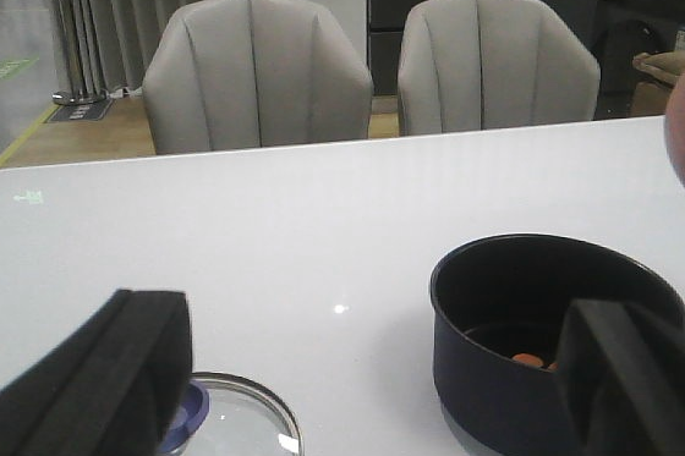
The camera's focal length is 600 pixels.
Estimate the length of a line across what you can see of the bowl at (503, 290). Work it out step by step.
Actual size ≈ 16.9 cm
Opposite edges: (464, 429), (599, 246)
Size in pixels = √((599 − 464)² + (429 − 246)²) = 227 px
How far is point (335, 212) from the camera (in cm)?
73.2
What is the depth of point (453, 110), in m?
1.41
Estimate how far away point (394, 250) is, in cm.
64.7
